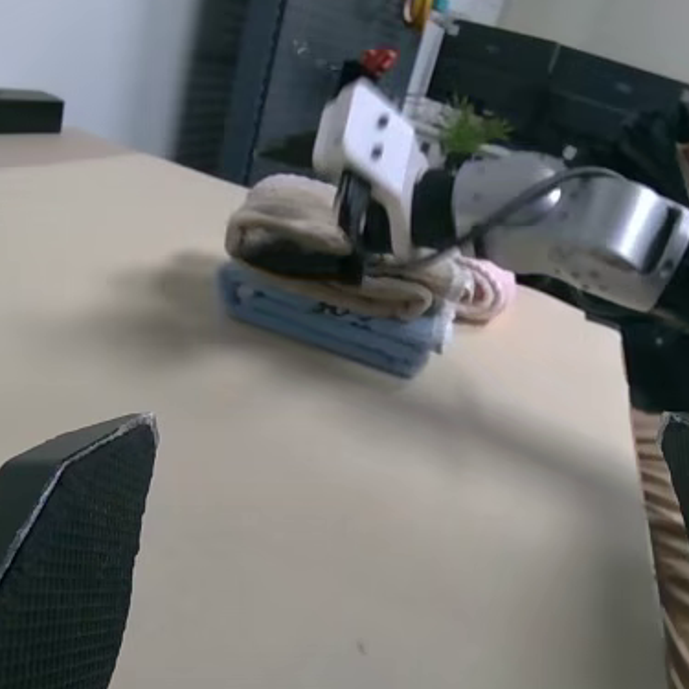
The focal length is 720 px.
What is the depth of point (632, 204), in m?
0.378
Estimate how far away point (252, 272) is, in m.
0.475
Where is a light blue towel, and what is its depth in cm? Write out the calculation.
Pixel: (397, 346)
Endpoints: (220, 296), (440, 350)
Apparent size = √((440 − 220)² + (350 − 296)²) = 227 px
Actual size ≈ 15.1 cm
Distance = focal length × actual size ÷ apparent size = 720 × 15.1 ÷ 227 = 47.9 cm
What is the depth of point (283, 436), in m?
0.366
